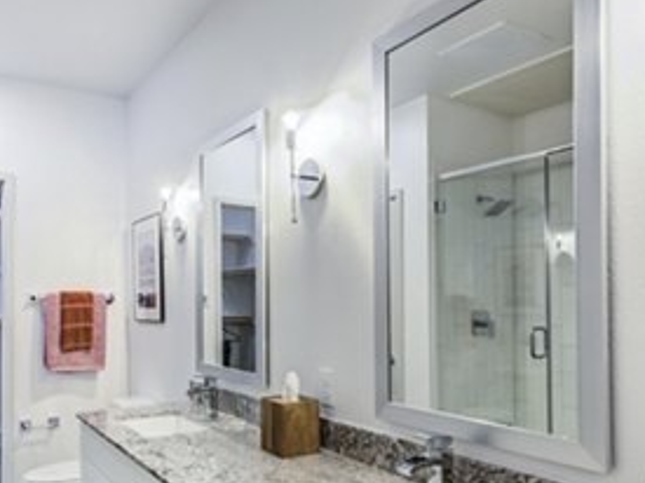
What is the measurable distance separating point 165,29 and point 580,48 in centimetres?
217

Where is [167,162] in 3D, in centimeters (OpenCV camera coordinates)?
(-83, -41, 313)

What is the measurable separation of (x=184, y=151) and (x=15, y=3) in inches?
38.0

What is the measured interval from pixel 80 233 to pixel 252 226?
5.42 ft

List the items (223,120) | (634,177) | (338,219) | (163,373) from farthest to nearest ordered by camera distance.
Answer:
(163,373)
(223,120)
(338,219)
(634,177)

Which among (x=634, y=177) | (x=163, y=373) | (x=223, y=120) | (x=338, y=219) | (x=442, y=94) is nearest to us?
(x=634, y=177)

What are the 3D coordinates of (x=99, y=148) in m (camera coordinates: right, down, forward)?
(-1.39, -0.56, 3.63)

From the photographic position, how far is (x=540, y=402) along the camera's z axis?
133cm

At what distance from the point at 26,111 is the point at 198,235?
59.2 inches

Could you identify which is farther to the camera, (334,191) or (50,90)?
(50,90)

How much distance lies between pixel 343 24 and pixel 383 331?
967 millimetres

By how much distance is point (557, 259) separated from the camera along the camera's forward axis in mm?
1346

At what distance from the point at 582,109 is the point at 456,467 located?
84 centimetres

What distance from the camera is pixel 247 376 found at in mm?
2312

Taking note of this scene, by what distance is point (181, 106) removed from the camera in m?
3.01

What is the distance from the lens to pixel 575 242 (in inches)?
50.5

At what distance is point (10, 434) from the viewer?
10.2ft

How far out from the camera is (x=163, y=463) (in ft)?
5.56

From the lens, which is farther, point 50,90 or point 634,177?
point 50,90

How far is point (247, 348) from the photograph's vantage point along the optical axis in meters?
2.34

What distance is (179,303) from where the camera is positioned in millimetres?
2943

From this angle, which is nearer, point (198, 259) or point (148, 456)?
point (148, 456)

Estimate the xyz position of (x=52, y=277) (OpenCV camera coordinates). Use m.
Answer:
(-1.61, 0.22, 3.37)
